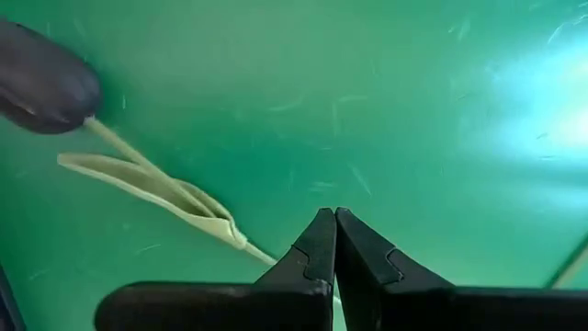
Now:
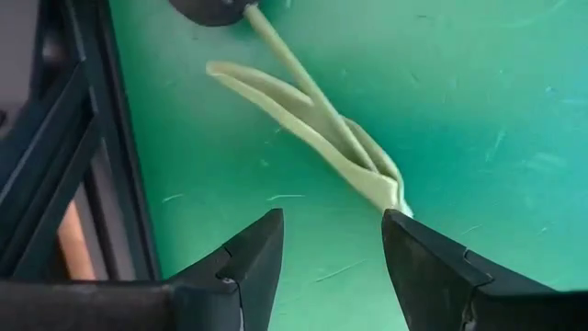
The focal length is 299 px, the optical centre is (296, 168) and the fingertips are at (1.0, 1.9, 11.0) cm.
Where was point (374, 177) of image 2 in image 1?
[213, 221]
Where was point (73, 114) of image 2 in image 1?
out of view
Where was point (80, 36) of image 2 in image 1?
out of view
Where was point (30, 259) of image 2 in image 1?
out of view
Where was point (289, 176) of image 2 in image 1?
[150, 231]
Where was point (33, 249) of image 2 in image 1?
out of view
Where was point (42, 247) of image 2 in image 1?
out of view
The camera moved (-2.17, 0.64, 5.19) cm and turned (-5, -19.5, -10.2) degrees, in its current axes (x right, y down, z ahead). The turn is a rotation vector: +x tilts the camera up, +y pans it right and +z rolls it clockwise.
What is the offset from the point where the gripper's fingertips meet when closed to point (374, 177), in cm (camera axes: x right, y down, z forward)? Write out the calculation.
Match in image 1: (213, 221)
Lens distortion: small
With the camera's turn undone = (213, 221) rotated by (5, 19.5, 10.2) degrees = (311, 187)
Parallax in x = 311 − 374 = -63 px
Pixels from centre = 311 − 296 = 15 px
Depth = (focal length × move right − pixels from centre × move ahead) ÷ parallax = (299 × (-2.17) − 15 × 5.19) ÷ (-63) = (-648.83 − 77.85) ÷ (-63) = -726.68 ÷ (-63) = 11.5 cm
Right of the camera = (x − centre x) × depth ÷ focal length = (374 − 296) × 11.5 ÷ 299 = 3.0 cm
Down from the camera = (y − centre y) × depth ÷ focal length = (177 − 168) × 11.5 ÷ 299 = 0.3 cm
From the fingertips = (right, down, depth) − fingertips = (3.0, 0.3, 11.5) − (1.0, 1.9, 11.0) = (2.0, -1.6, 0.5) cm
Between the fingers? maybe
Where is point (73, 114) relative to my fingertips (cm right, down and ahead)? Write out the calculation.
Match in image 1: out of view, so can't triangulate
Estimated depth ≈ 10.7 cm
Right of the camera = (x − centre x) × depth ÷ focal length = (73 − 296) × 10.7 ÷ 299 = -8.0 cm
Down from the camera = (y − centre y) × depth ÷ focal length = (114 − 168) × 10.7 ÷ 299 = -1.9 cm
From the fingertips = (right, down, depth) − fingertips = (-8.0, -1.9, 10.7) − (1.0, 1.9, 11.0) = (-9.0, -3.8, -0.3) cm
Between the fingers? no
